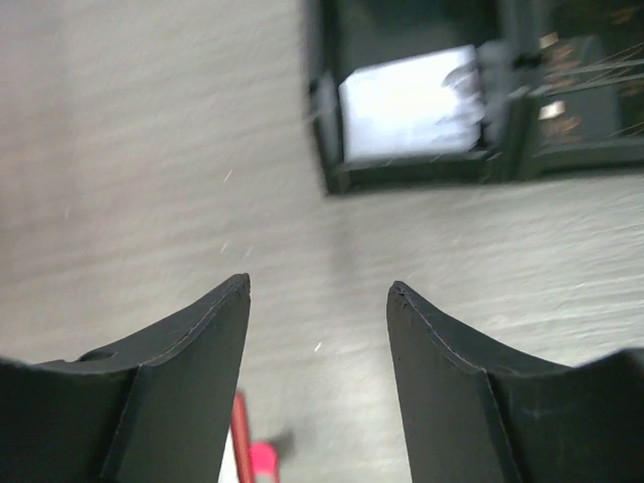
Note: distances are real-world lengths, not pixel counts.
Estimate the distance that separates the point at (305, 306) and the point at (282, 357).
Close to 1.7 in.
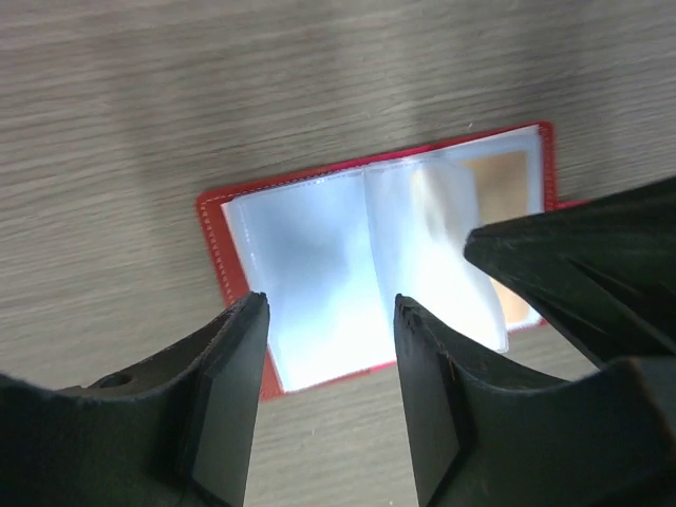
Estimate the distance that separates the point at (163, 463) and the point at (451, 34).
Close to 6.9 in.
